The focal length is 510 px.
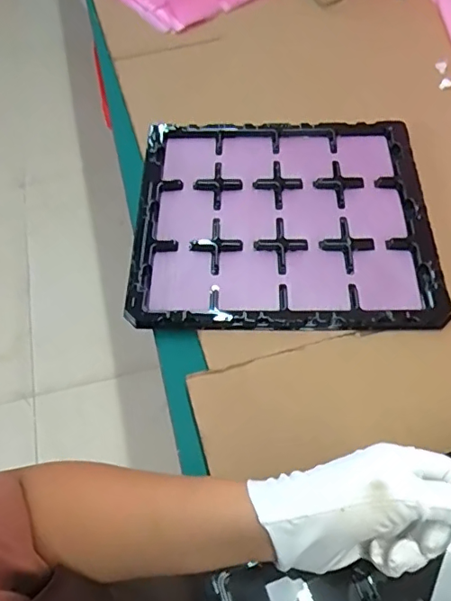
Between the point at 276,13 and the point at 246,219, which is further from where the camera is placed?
the point at 276,13

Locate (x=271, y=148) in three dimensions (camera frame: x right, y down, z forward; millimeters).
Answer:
(66, -220, 748)

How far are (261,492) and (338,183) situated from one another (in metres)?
0.49

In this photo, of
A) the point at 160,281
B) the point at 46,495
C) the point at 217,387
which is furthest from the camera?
the point at 160,281

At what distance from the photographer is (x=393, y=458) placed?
327 mm

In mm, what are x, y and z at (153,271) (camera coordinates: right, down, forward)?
(-91, -37, 645)

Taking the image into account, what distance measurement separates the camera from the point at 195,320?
1.954 ft

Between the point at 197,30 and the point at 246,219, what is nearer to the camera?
the point at 246,219

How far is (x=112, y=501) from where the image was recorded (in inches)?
14.12

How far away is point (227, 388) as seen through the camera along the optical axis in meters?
0.57

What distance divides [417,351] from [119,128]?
57.0 centimetres

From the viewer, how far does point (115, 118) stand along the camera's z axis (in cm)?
82.6

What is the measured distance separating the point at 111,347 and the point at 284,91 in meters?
0.96

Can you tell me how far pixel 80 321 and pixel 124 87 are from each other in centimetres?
85.4

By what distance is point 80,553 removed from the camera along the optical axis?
356mm

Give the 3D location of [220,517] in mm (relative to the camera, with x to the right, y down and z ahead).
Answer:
(-3, 141, 328)

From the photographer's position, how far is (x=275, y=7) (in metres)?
0.96

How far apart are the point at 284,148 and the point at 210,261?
226mm

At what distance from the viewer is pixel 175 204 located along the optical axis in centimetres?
70.1

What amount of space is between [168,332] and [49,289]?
1.03m

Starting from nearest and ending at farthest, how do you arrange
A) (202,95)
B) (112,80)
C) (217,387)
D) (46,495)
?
(46,495)
(217,387)
(112,80)
(202,95)

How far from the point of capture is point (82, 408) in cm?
138.8

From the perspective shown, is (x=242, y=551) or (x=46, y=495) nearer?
(x=242, y=551)
